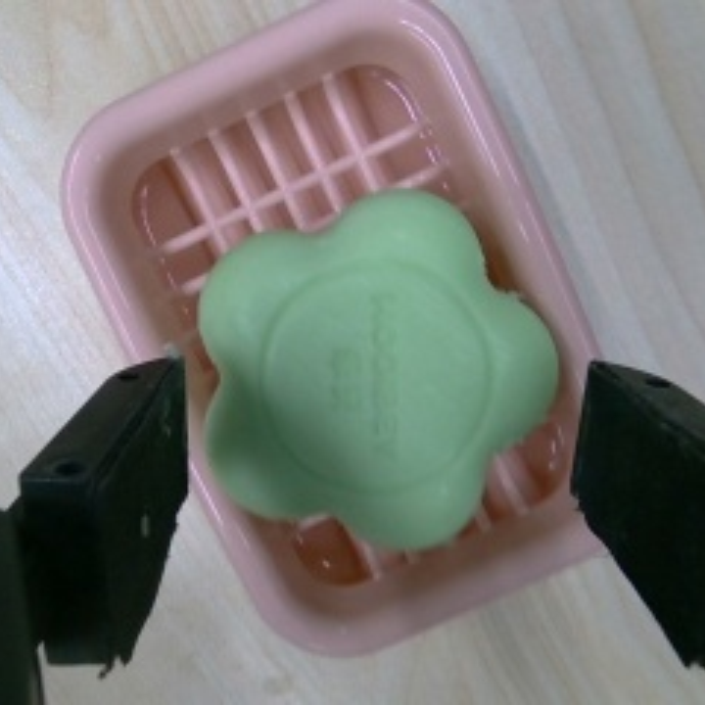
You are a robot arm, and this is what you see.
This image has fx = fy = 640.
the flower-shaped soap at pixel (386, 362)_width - 2 inches
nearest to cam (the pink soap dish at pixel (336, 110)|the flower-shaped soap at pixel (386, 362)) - The flower-shaped soap
